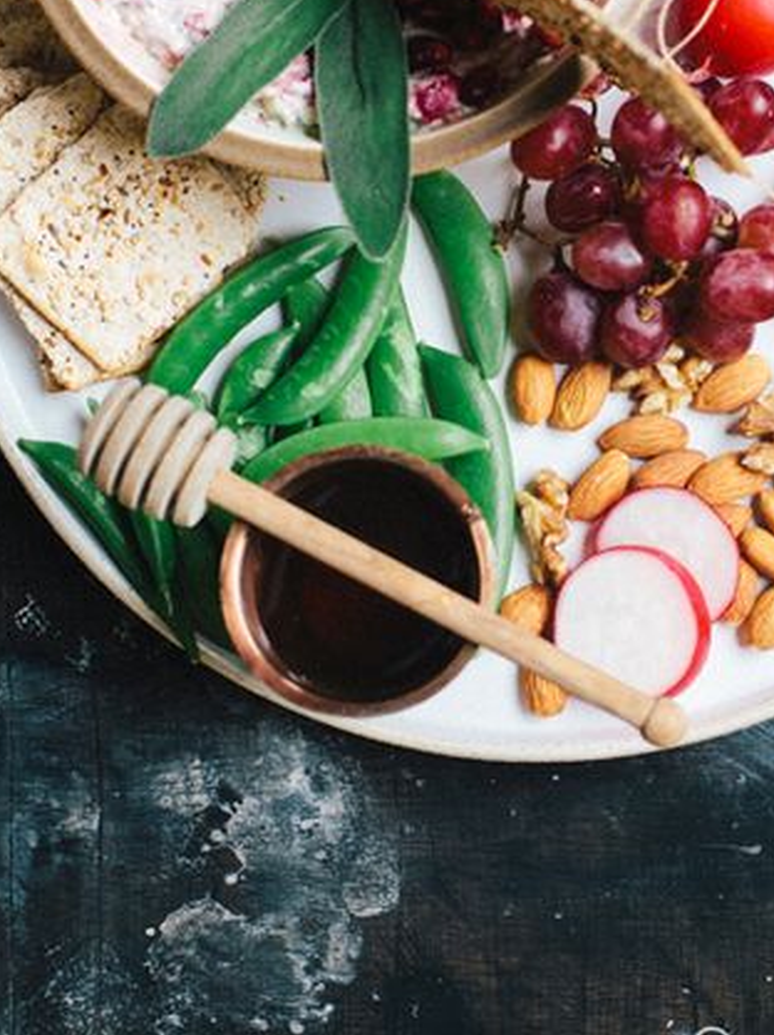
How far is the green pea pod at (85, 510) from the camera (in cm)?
92.0
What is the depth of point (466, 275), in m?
0.921
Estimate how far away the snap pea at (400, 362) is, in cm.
92.4
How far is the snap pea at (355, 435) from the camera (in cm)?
91.5
